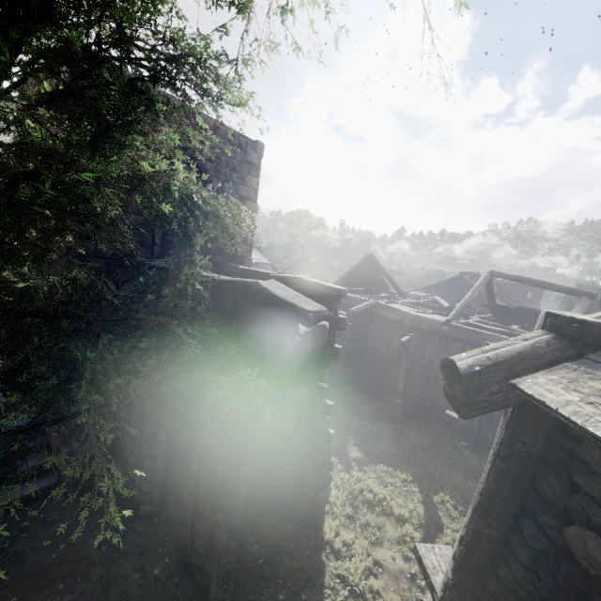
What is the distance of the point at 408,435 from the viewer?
1489 centimetres

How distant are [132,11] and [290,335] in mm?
3987

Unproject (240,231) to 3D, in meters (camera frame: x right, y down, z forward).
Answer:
(-1.29, -1.50, 6.51)

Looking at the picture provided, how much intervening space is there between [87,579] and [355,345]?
16.3 meters

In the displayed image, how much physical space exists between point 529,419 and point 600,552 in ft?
3.01

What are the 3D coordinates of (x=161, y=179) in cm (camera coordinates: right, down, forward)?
(-160, -139, 346)

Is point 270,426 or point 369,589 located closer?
point 270,426

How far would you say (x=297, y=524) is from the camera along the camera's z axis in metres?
8.76

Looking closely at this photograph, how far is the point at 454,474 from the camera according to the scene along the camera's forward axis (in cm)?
1202

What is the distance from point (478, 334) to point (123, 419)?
15490mm

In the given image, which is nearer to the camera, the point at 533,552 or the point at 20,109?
the point at 20,109

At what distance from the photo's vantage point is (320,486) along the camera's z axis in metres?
8.48

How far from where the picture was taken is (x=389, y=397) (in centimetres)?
1877

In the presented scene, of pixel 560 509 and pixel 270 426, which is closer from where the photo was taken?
pixel 560 509

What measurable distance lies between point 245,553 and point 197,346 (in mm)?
6444

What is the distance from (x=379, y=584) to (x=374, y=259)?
21070 mm

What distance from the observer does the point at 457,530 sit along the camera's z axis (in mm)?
9766

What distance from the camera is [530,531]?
2596 millimetres

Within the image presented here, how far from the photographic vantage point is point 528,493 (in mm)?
2686

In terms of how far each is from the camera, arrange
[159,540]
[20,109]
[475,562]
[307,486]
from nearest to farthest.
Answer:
1. [20,109]
2. [475,562]
3. [159,540]
4. [307,486]

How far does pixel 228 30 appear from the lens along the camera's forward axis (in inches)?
109

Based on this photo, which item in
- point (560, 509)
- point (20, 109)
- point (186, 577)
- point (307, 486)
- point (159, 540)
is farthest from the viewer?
point (307, 486)

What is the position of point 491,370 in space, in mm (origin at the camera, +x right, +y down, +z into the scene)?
(1591, 582, 2502)
